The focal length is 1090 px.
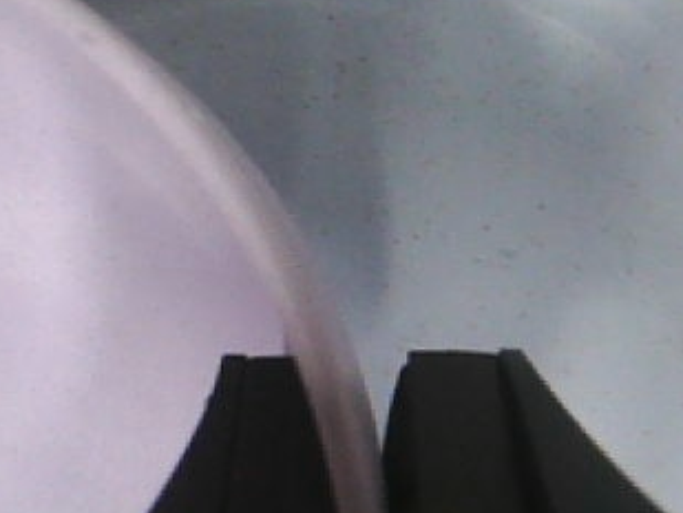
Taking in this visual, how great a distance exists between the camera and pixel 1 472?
0.161 meters

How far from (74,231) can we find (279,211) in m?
0.053

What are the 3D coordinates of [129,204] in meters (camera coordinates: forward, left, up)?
(0.140, 0.027, 0.007)

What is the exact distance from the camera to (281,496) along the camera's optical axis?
90 mm

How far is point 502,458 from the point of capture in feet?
0.321

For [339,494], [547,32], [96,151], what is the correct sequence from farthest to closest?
[547,32], [96,151], [339,494]

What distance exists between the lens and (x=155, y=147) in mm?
129

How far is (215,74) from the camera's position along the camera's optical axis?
6.59 inches

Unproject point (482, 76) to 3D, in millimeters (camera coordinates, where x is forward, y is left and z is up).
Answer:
(159, -21, 27)

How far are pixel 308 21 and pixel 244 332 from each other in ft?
0.168

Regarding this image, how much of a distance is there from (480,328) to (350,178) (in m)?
0.029

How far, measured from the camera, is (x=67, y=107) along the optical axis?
0.433 ft

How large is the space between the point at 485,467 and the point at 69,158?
0.070 m

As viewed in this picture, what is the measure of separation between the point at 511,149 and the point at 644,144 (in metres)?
0.019

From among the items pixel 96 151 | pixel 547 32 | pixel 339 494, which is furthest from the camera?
pixel 547 32

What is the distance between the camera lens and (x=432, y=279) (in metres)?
0.162

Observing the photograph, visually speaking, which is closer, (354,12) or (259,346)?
(259,346)

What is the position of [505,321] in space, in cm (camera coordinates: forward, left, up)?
(16.1, -2.4, -0.9)

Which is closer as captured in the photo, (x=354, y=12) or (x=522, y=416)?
(x=522, y=416)

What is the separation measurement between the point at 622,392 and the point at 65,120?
0.280 feet

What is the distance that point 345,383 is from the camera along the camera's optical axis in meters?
0.095

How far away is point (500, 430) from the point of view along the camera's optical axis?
10.2cm

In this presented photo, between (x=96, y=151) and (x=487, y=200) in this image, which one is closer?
(x=96, y=151)
